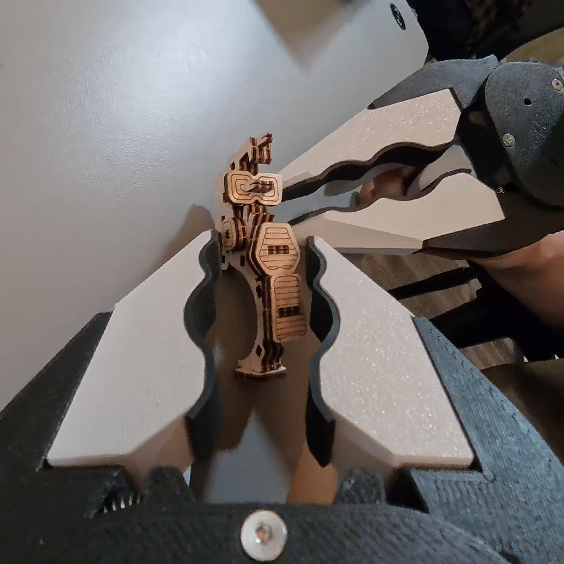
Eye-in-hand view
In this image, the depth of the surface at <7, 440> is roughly 0.065 m.
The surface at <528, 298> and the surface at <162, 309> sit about 0.343 m from each other.
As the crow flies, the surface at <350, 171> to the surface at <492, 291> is 0.291 m.
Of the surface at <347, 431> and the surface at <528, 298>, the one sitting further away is the surface at <528, 298>.
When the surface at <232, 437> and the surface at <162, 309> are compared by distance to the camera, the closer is the surface at <162, 309>.
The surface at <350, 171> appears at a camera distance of 0.168 m.
